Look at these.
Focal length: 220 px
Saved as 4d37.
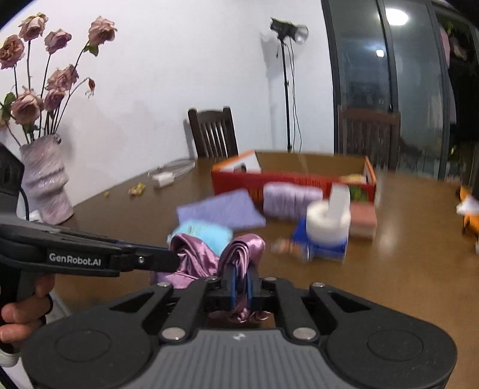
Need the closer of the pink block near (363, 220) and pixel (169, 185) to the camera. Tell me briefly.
The pink block near (363, 220) is nearer.
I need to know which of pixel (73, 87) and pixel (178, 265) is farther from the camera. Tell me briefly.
Probably pixel (73, 87).
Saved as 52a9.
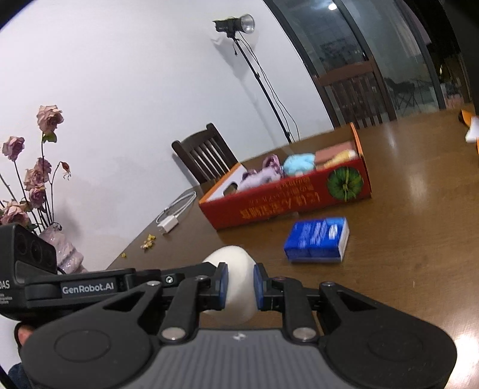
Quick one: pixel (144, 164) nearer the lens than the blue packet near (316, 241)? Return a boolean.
false
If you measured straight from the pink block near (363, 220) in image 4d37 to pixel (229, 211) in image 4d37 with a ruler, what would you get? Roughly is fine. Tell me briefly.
It comes to 0.22 m.
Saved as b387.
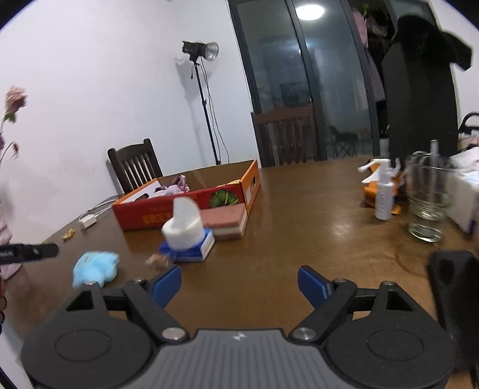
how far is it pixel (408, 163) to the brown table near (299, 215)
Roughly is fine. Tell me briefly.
The distance is about 0.21 m.
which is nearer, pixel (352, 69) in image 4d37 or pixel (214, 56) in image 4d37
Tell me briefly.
Should be pixel (214, 56) in image 4d37.
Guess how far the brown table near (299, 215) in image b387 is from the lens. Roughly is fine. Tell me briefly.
Approximately 0.38 m.
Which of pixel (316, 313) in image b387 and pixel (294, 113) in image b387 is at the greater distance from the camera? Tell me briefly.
Pixel (294, 113) in image b387 sits farther back.
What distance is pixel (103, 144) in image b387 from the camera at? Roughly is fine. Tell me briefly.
0.96 m from the camera.
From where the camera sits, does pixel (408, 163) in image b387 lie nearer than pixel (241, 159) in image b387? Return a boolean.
true
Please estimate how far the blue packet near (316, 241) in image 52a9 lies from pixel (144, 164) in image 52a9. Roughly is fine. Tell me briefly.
About 0.86 m apart.
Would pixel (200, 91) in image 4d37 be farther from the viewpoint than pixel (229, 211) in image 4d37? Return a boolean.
true
